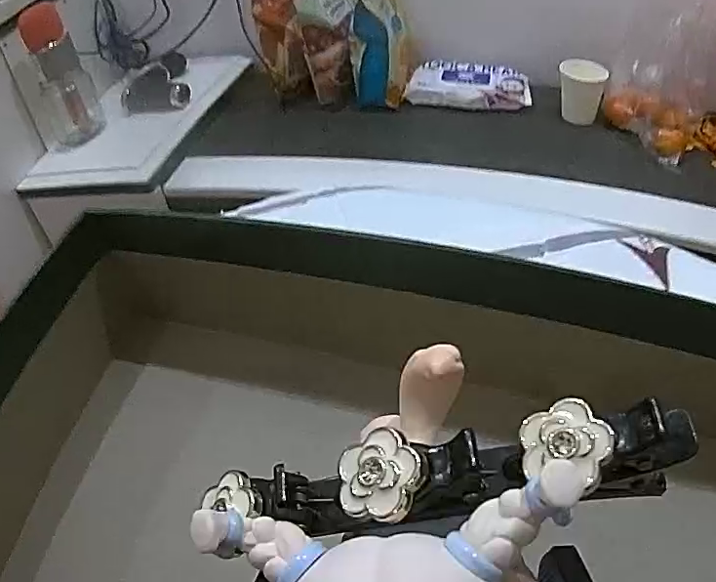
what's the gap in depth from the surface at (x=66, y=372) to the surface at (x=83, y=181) 0.685 metres
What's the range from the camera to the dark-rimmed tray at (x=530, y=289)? 0.157 metres
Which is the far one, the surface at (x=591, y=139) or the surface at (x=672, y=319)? the surface at (x=591, y=139)
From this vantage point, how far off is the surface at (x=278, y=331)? 0.201 metres
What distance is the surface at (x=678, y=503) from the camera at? 0.153 metres
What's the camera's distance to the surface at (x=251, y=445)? 0.187 metres
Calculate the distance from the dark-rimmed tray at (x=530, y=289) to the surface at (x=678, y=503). 0.080 metres
